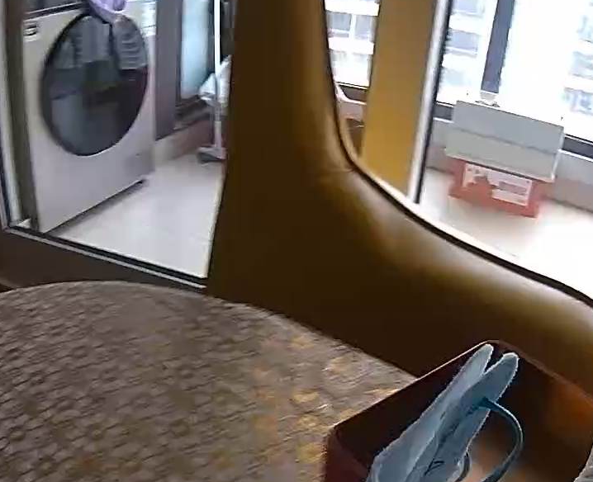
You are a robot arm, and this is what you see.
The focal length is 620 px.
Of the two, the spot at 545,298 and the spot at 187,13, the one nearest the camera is the spot at 545,298.
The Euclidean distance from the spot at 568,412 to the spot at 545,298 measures 34 cm.
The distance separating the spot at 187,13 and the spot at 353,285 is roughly 190 cm.
